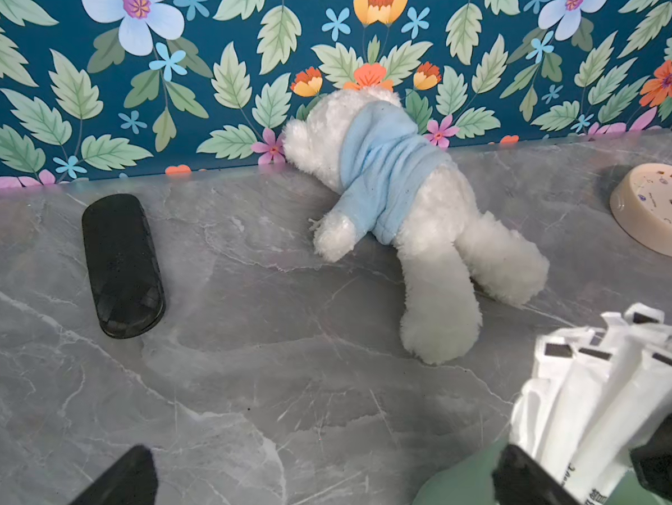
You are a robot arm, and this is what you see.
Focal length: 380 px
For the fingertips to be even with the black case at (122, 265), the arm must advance 26 cm.
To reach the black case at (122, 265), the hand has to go left.
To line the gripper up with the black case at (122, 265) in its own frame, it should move 20 cm left and 9 cm down.
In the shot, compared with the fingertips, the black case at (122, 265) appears higher.
